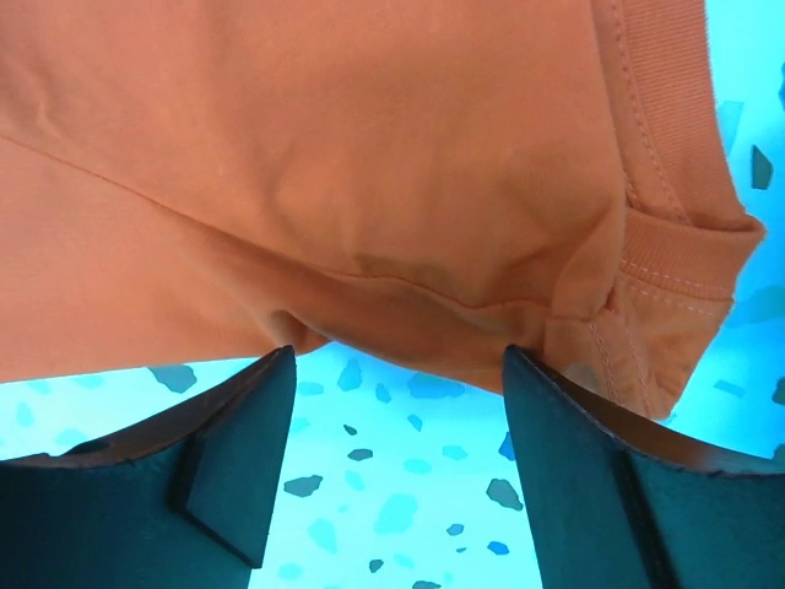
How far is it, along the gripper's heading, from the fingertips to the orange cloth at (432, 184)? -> 0.029 metres.
